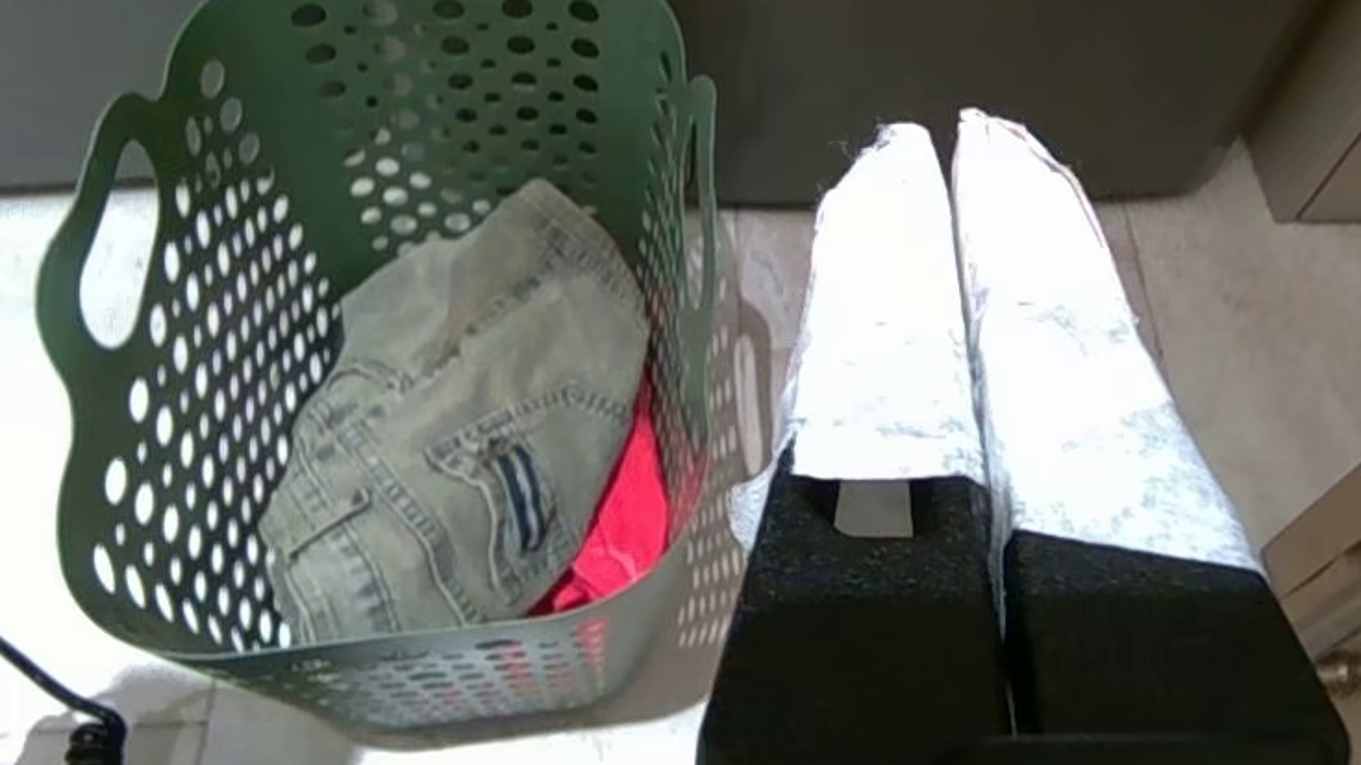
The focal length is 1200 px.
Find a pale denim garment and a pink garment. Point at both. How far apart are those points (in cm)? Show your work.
Pale denim garment: pixel (460, 432), depth ≈ 71.5 cm
Pink garment: pixel (624, 539), depth ≈ 73.5 cm
Difference across the image ≈ 11.8 cm
Depth difference = 73.5 - 71.5 = 2.0 cm
Total distance = √(difference across the image² + depth difference²) = √(11.8² + 2.0²) = 12.0 cm
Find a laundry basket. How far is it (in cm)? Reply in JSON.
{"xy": [393, 86], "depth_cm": 77.9}
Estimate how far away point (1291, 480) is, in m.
0.967
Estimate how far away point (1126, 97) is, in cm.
96.0
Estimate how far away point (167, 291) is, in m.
0.614
